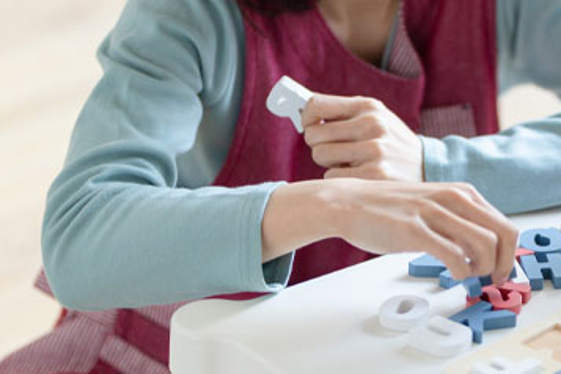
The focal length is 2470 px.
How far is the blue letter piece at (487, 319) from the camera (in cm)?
179.1
